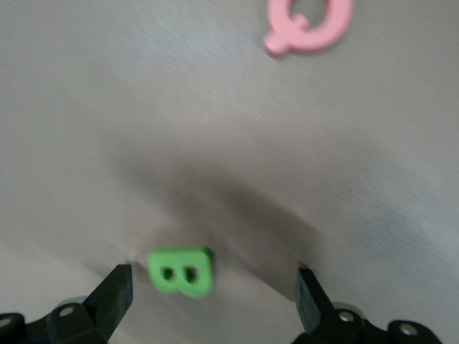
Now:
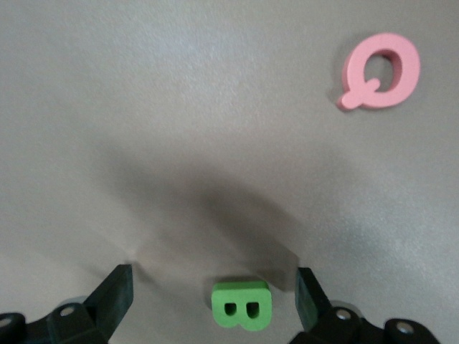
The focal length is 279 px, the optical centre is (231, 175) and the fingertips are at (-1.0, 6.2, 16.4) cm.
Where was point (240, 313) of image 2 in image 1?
[180, 278]
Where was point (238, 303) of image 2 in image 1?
[176, 267]
